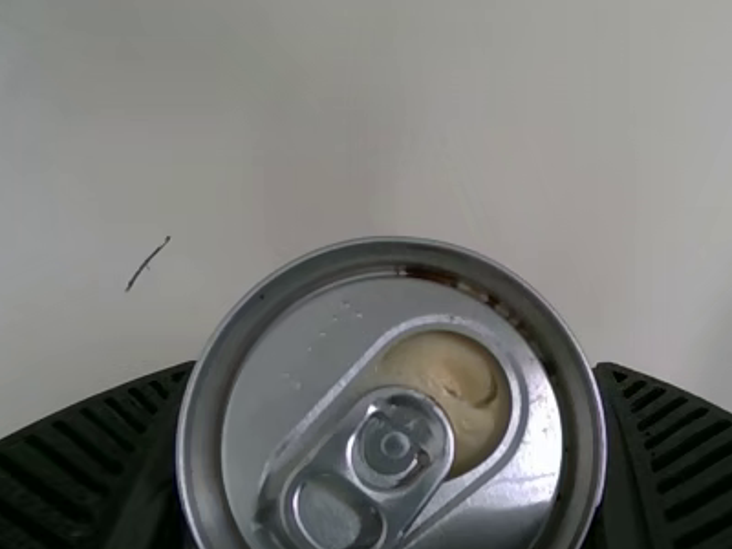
Camera distance of point (628, 24)?
around 26.9 centimetres
Say the depth of point (233, 236).
around 25.0 centimetres
please estimate depth for point (548, 48)
around 26.6 centimetres
